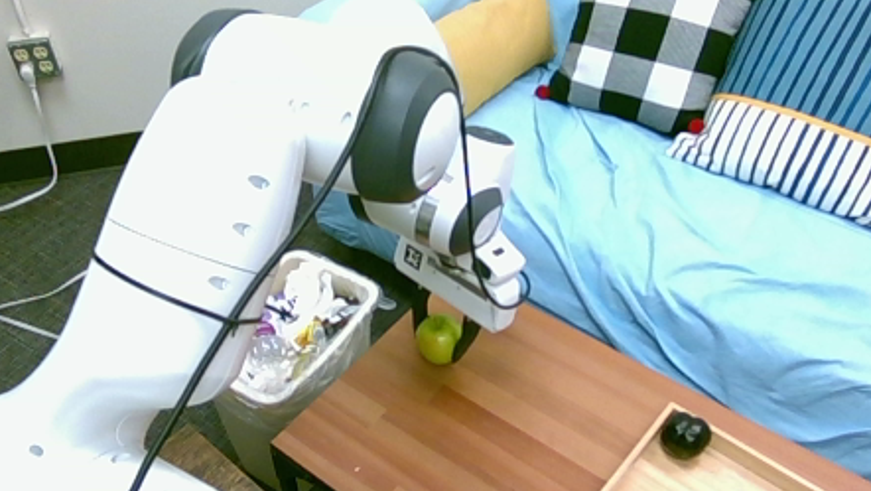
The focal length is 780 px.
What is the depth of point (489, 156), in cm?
94.5
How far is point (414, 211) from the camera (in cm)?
92.5
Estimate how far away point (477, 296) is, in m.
1.064
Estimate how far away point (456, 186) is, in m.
0.916
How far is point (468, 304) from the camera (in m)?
1.082
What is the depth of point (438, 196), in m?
0.913
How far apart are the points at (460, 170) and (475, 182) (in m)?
0.025
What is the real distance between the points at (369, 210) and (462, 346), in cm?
27.9
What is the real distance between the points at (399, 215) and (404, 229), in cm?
2.0
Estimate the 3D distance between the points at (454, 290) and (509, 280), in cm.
8.7
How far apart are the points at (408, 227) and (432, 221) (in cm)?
3.6
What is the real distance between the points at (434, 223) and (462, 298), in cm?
19.6
